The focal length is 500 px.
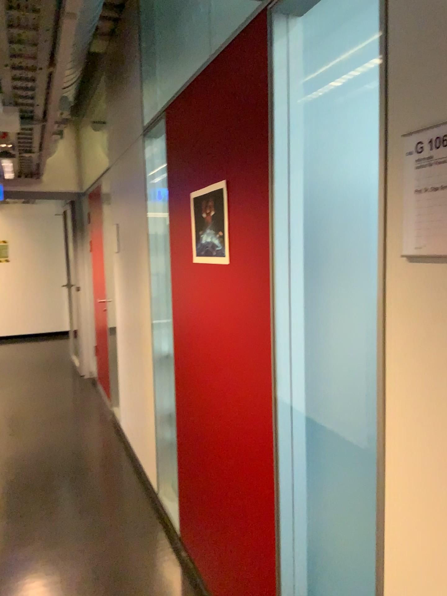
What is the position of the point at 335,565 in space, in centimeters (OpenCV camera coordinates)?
(30, 73, 132)

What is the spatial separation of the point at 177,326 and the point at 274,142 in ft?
3.55

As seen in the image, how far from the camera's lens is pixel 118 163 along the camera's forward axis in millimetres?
3398

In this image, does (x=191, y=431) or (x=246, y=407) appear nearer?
(x=246, y=407)

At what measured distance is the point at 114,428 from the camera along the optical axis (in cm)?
407

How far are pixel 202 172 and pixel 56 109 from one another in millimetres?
1662

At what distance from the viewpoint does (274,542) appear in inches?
60.0

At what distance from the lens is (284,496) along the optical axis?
148cm

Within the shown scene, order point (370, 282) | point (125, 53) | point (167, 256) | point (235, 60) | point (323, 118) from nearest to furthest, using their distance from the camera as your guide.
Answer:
point (370, 282), point (323, 118), point (235, 60), point (167, 256), point (125, 53)

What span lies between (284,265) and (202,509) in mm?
1260

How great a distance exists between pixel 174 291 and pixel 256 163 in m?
0.94

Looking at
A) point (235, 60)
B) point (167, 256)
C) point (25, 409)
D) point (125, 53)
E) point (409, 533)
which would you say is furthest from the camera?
point (25, 409)

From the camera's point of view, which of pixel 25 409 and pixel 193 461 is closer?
pixel 193 461

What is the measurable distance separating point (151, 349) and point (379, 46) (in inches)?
85.8

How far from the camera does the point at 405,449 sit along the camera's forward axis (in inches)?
35.6

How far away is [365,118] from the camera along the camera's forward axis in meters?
1.11

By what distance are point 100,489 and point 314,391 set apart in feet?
7.41

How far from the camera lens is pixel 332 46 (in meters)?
1.21

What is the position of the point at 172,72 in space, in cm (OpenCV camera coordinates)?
(-28, -123, 280)

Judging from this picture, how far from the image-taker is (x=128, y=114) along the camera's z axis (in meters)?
3.35

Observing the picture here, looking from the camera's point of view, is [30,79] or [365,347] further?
[30,79]

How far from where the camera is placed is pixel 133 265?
3330 mm

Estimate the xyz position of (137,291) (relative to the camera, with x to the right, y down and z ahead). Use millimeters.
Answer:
(-559, -3, 3264)
